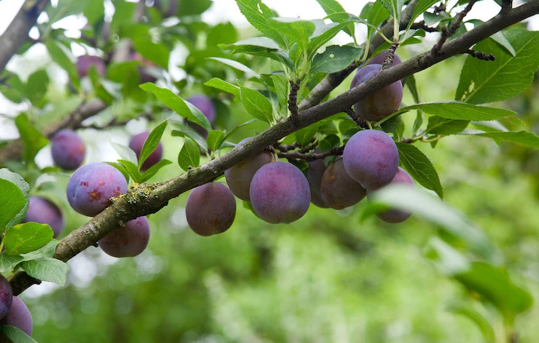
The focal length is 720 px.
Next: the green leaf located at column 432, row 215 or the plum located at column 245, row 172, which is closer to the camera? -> The green leaf
